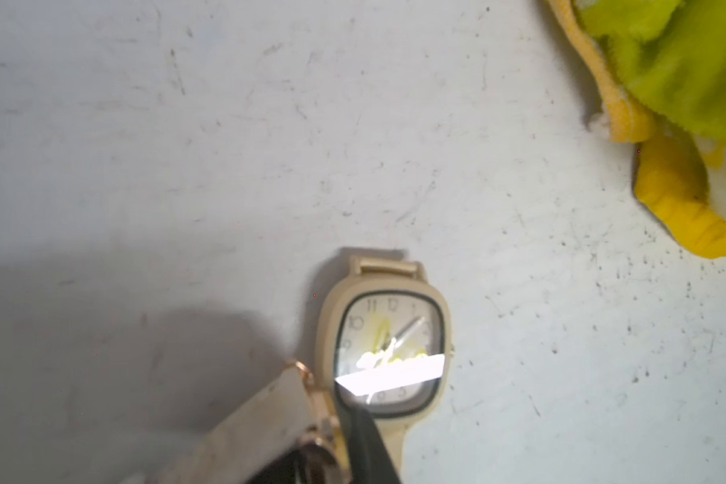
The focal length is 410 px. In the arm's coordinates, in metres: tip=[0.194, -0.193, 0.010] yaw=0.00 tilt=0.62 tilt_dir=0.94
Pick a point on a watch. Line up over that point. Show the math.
Watch: pixel (386, 354)
Going straight down, the gripper lands at: (312, 420)
Offset right in the image ≈ 0.016 m
Offset up in the image ≈ 0.016 m
Image right, in the arm's axes = (cos(yaw), sin(yaw)) = (cos(0.00), sin(0.00)) = (1.000, 0.000)
Image up, in the arm's axes = (-sin(yaw), cos(yaw)) = (0.000, 1.000)
Move = offset right * image right + offset up * image up = 0.016 * (1.000, 0.000) + 0.016 * (0.000, 1.000) = (0.016, 0.016) m
New position = tip + move = (0.194, -0.193) + (0.016, 0.016) = (0.210, -0.177) m
Length of the move = sqrt(0.016^2 + 0.016^2) = 0.023 m
Lined up before the move (within 0.02 m)? 0.023 >= 0.02, so no
